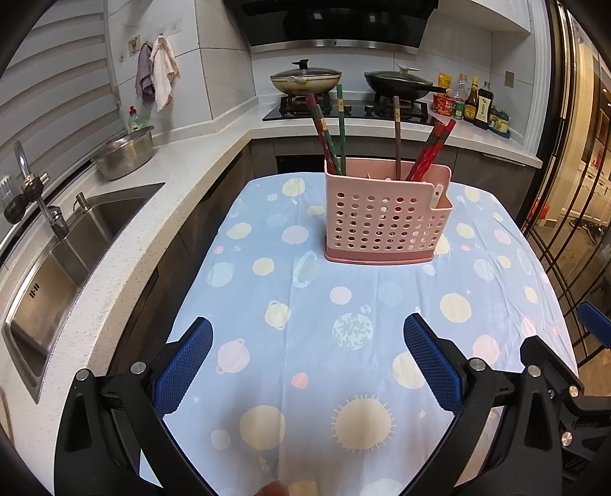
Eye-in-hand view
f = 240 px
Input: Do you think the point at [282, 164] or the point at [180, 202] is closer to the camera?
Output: point at [180, 202]
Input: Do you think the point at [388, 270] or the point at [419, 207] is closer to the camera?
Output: point at [419, 207]
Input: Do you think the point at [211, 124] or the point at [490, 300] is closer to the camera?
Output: point at [490, 300]
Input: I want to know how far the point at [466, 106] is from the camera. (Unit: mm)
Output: 860
